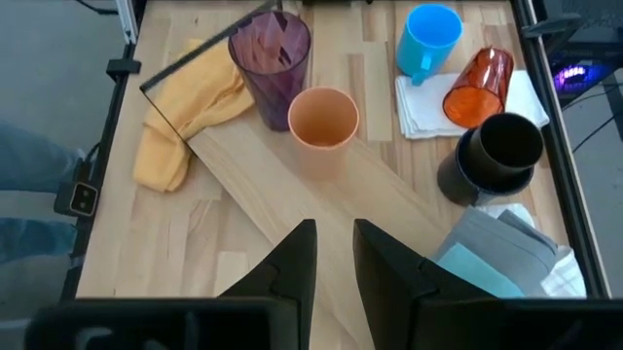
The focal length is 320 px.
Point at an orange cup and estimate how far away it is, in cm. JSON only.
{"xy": [474, 101], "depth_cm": 49.0}
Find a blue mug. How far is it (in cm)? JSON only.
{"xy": [433, 25], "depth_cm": 52.6}
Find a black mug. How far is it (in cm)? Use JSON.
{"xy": [468, 191], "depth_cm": 43.6}
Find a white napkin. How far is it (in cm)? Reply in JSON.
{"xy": [424, 122], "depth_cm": 52.5}
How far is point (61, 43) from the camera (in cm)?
160.4
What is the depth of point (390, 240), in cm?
8.7
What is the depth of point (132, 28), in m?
0.585
